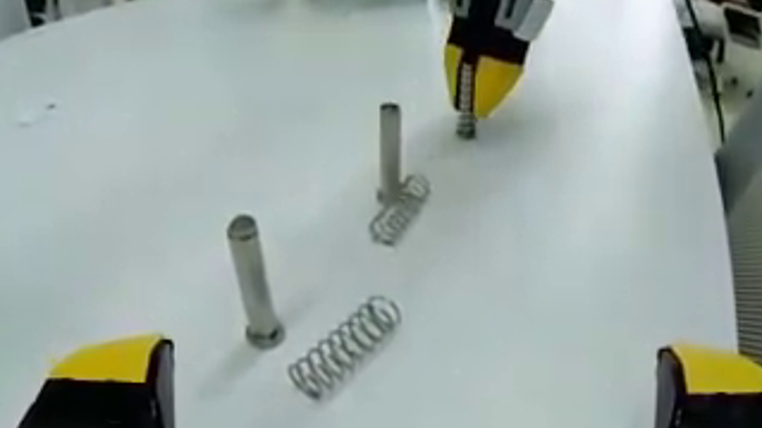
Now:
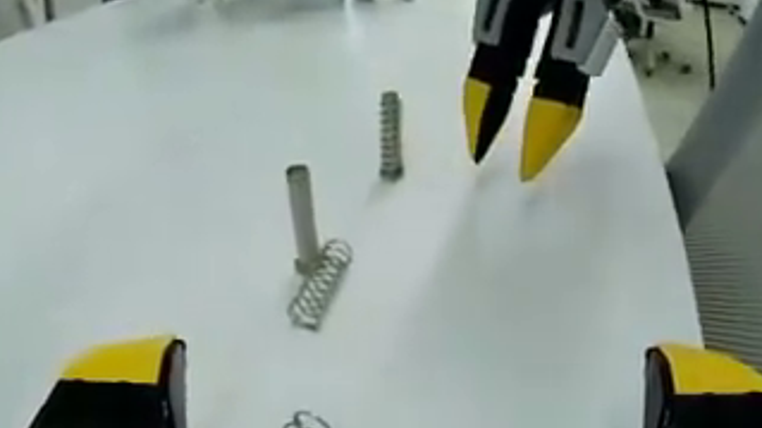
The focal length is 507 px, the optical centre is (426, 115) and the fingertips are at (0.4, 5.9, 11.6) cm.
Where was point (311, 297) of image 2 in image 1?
[389, 221]
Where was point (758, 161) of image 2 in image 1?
out of view
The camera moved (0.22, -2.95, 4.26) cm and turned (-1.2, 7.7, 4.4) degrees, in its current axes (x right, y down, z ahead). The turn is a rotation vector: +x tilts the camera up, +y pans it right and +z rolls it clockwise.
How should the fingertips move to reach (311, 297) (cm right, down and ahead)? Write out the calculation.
Match in image 1: (389, 221)
Lens distortion: too large to triangulate
Depth ≈ 22.8 cm
Right of the camera ≈ -5.5 cm
Down from the camera ≈ 8.7 cm
From the fingertips = (right, down, depth) - fingertips = (-5.5, 8.7, 22.8) - (0.4, 5.9, 11.6) = (-5.9, 2.8, 11.2) cm
Between the fingers? no
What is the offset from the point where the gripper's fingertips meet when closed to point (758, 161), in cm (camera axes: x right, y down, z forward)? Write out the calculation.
Match in image 1: out of view, so can't triangulate
Depth ≈ 27.7 cm
Right of the camera ≈ 21.5 cm
Down from the camera ≈ 3.0 cm
From the fingertips = (right, down, depth) - fingertips = (21.5, 3.0, 27.7) - (0.4, 5.9, 11.6) = (21.1, -2.9, 16.1) cm
Between the fingers? no
